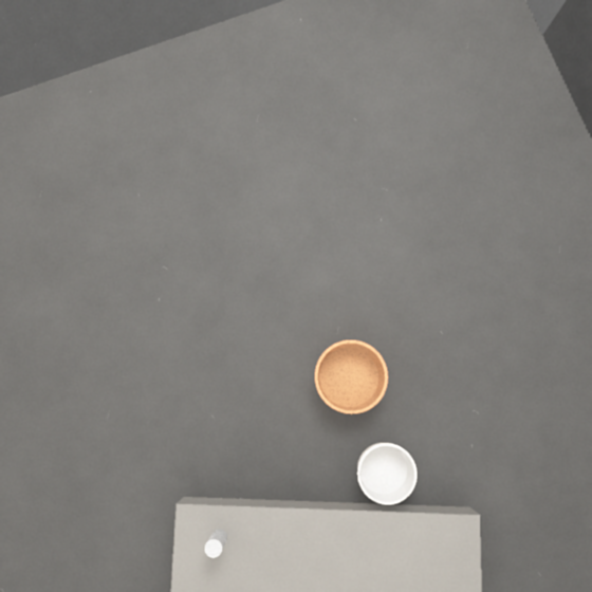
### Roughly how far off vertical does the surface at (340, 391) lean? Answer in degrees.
approx. 90°

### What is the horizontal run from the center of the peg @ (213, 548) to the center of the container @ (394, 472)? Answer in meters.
approx. 0.13 metres

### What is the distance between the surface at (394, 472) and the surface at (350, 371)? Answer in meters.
approx. 0.08 metres

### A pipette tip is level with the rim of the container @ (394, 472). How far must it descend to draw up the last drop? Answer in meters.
approx. 0.02 metres

